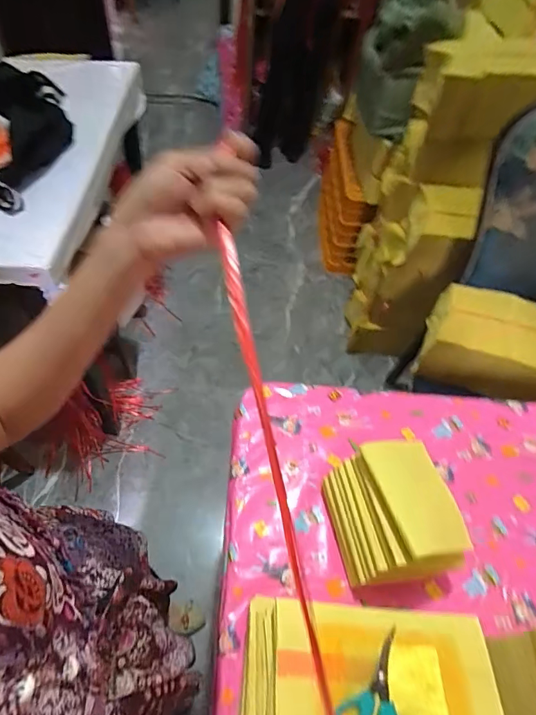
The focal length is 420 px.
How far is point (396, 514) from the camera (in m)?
0.526
